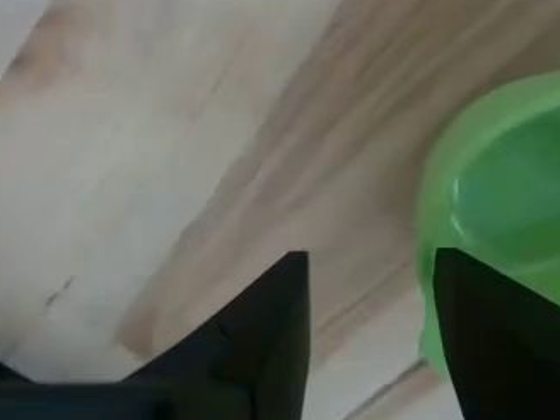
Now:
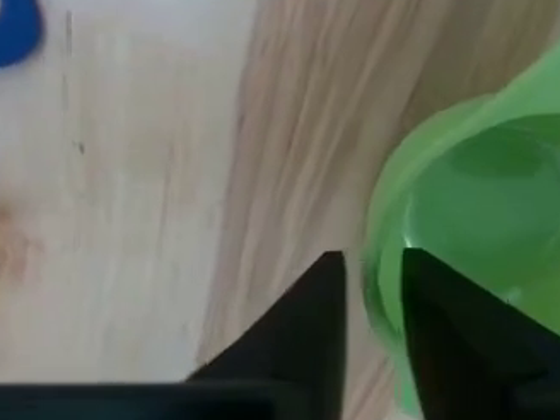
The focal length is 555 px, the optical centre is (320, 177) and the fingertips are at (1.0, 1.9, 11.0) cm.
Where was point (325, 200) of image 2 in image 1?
[374, 134]
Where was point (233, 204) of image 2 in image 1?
[285, 103]
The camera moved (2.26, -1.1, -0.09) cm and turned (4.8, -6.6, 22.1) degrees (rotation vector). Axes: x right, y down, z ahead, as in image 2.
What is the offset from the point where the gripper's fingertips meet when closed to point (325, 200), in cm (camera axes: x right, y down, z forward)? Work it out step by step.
Match in image 1: (374, 134)
Lens distortion: small
Without the rotation = (374, 134) rotated by (-4.8, 6.6, -22.1) degrees = (426, 150)
Shift in x = 426 - 325 = 101 px
Pixels from centre = 426 - 320 = 106 px
Depth = (focal length × move right - pixels from centre × move ahead) / shift = (555 × 2.26 - 106 × (-0.09)) / 101 = (1254.3 - (-9.54)) / 101 = 1263.84 / 101 = 12.5 cm
Right of the camera = (x - centre x) × depth / focal length = (325 - 320) × 12.5 / 555 = 0.1 cm
Down from the camera = (y - centre y) × depth / focal length = (200 - 177) × 12.5 / 555 = 0.5 cm
Offset = (right, down, depth) - fingertips = (0.1, 0.5, 12.5) - (1.0, 1.9, 11.0) = (-0.9, -1.4, 1.5) cm
Between the fingers? no
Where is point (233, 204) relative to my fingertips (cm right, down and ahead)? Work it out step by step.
Match in image 1: (285, 103)
Lens distortion: small
Without the rotation = (285, 103) rotated by (-4.8, 6.6, -22.1) degrees = (331, 155)
Shift in x = 331 - 233 = 98 px
Pixels from centre = 331 - 320 = 11 px
Depth = (focal length × move right - pixels from centre × move ahead) / shift = (555 × 2.26 - 11 × (-0.09)) / 98 = (1254.3 - (-0.99)) / 98 = 1255.29 / 98 = 12.8 cm
Right of the camera = (x - centre x) × depth / focal length = (233 - 320) × 12.8 / 555 = -2.0 cm
Down from the camera = (y - centre y) × depth / focal length = (204 - 177) × 12.8 / 555 = 0.6 cm
Offset = (right, down, depth) - fingertips = (-2.0, 0.6, 12.8) - (1.0, 1.9, 11.0) = (-3.0, -1.3, 1.8) cm
Between the fingers? no
